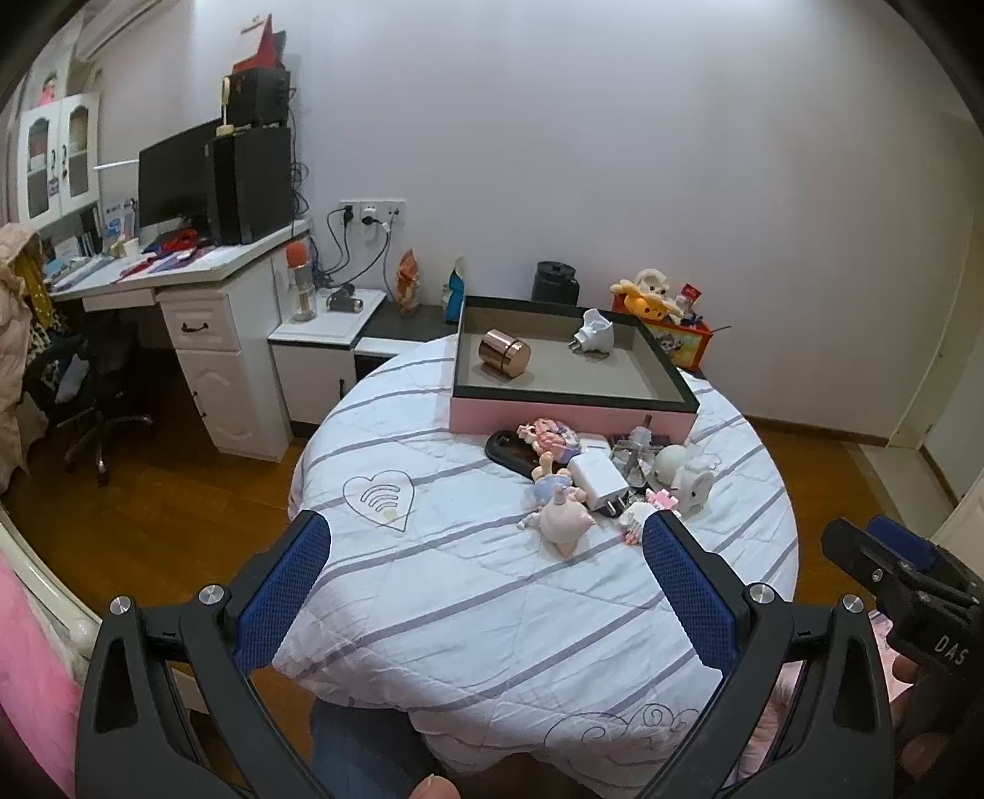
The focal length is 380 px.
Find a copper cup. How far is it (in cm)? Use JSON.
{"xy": [500, 351], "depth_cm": 46.2}
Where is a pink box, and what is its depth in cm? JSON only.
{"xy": [668, 406], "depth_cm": 38.7}
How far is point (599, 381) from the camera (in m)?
0.501
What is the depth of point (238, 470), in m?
1.174
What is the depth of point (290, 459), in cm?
125.8
